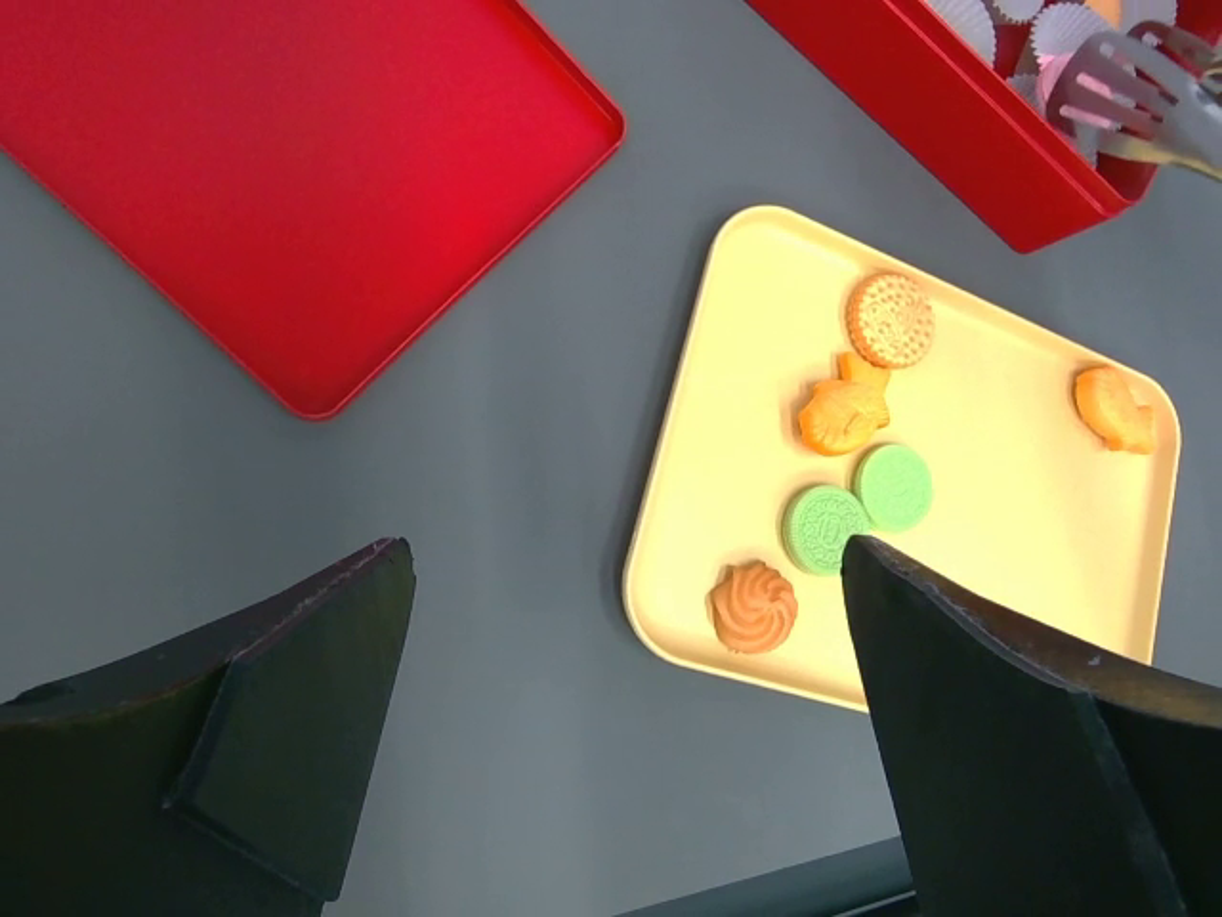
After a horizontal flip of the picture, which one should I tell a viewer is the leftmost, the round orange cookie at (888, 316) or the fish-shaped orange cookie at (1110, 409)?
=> the fish-shaped orange cookie
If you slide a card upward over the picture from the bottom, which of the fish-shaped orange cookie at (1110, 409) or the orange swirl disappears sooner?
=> the orange swirl
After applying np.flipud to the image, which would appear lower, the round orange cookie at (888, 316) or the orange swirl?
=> the round orange cookie
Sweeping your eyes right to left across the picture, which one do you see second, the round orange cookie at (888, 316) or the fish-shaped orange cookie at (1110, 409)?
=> the round orange cookie
